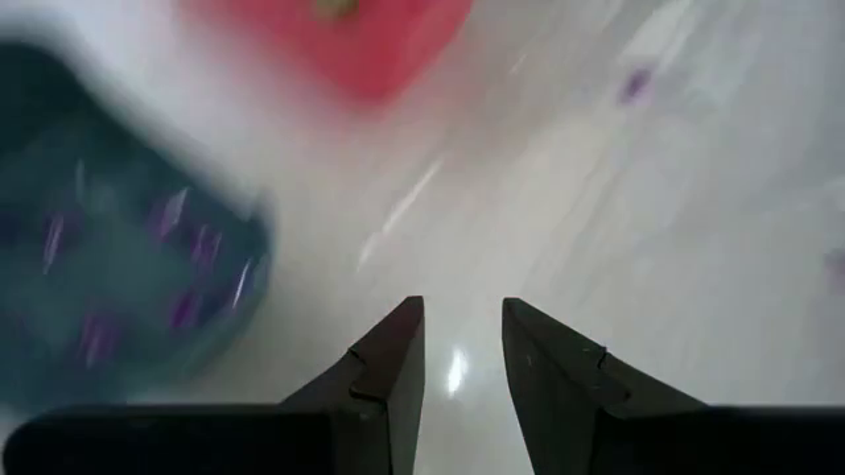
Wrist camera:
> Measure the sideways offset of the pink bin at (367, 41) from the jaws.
The horizontal offset in the image from the tool tip to the pink bin is 4.7 centimeters left.
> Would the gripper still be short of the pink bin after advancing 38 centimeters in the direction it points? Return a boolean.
False
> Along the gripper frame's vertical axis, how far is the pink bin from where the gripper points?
To bring the jaws onto the pink bin vertically in the wrist view, the gripper should travel 8.2 centimeters up.
